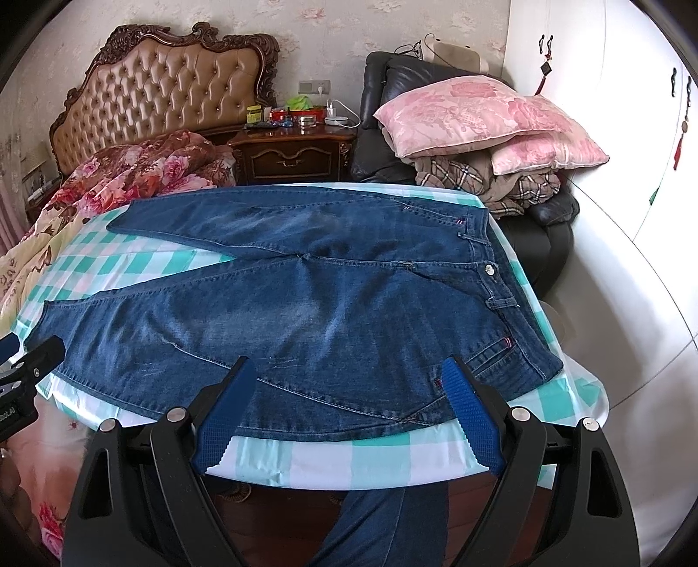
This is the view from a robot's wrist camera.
From the lens, the spot at pixel 554,165 is about 0.664 m away.
As for the spot at pixel 231,450 and the spot at pixel 162,122, the farther away is the spot at pixel 162,122.
The vector from the spot at pixel 483,317 to the spot at pixel 231,450 has a length of 0.330 m.
Seen from the camera, the spot at pixel 189,298 lies at a depth of 0.345 m.
